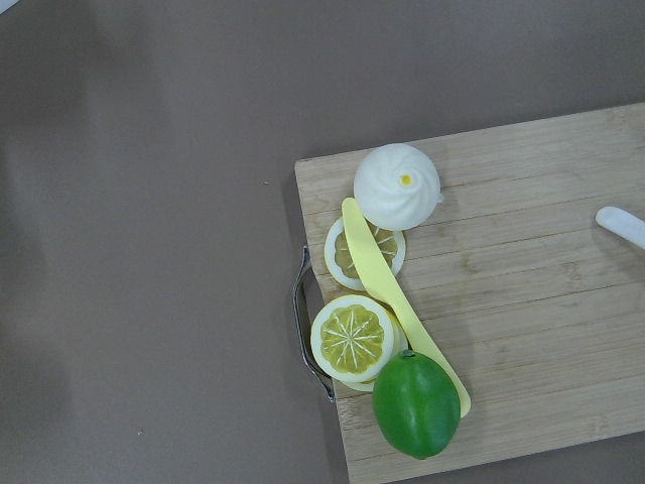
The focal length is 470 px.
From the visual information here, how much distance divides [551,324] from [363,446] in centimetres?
16.4

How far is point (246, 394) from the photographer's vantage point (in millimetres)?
347

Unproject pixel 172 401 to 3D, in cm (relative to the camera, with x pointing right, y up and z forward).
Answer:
(-11.1, -11.6, 34.6)

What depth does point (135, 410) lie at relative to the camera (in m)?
0.34

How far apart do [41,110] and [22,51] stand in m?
0.05

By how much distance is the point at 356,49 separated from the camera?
0.36 meters

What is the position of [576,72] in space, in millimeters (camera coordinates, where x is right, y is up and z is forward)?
(199, 135, 366)

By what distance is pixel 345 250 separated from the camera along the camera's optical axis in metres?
0.34

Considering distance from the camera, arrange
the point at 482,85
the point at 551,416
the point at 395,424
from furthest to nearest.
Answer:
the point at 482,85 > the point at 551,416 > the point at 395,424

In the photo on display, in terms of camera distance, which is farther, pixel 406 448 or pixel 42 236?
pixel 42 236

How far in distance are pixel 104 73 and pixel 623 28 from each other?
0.41 m

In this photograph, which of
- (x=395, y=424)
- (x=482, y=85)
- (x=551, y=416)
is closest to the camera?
(x=395, y=424)

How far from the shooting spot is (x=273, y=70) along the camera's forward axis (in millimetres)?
361

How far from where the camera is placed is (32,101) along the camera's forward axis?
0.36m

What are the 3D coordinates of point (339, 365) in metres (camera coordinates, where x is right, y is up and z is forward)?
(0.011, -0.083, 0.321)

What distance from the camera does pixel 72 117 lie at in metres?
0.36

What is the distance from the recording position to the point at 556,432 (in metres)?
0.34

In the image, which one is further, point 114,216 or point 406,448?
point 114,216

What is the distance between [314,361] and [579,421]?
19.8 centimetres

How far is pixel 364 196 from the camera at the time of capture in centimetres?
31.5

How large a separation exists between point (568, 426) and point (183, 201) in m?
0.33

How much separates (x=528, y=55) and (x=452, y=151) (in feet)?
0.34
